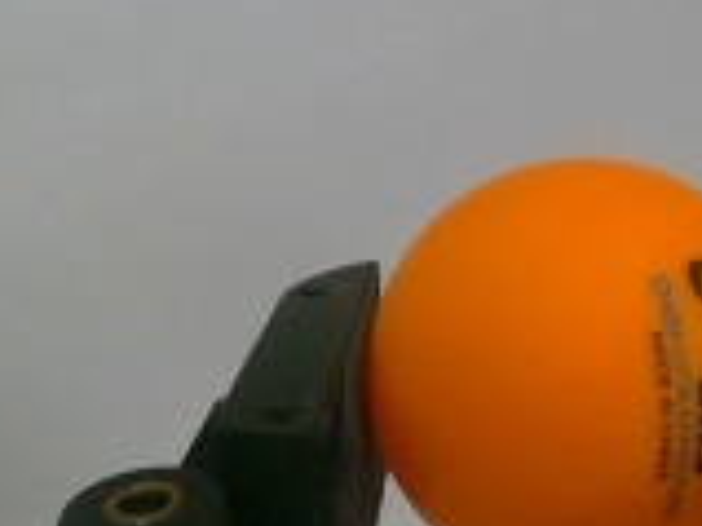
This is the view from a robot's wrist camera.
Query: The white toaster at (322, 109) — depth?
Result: Can't see any white toaster
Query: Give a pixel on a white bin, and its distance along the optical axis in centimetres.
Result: No white bin in this image
